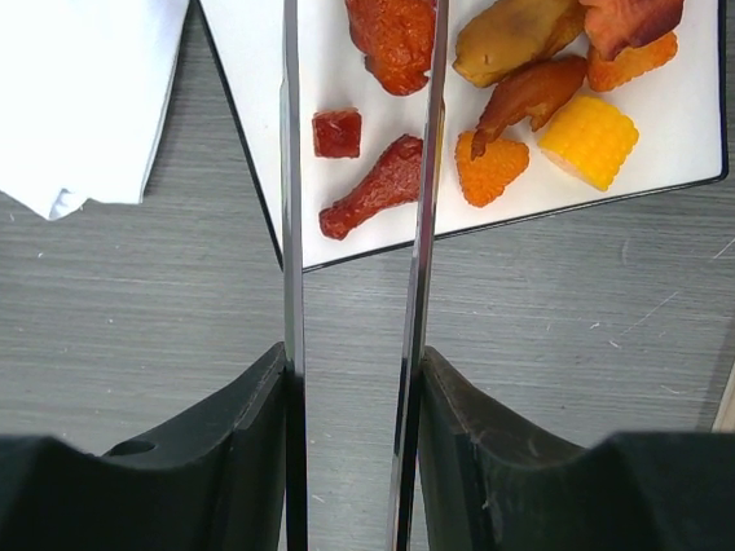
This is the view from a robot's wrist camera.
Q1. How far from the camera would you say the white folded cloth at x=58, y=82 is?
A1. 241 millimetres

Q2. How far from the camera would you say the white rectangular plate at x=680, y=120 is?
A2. 226 millimetres

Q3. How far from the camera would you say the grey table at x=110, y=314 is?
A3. 304 millimetres

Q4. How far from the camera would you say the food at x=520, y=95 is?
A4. 215 millimetres

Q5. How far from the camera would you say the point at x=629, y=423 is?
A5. 311 millimetres

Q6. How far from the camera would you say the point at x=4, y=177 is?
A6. 260 millimetres

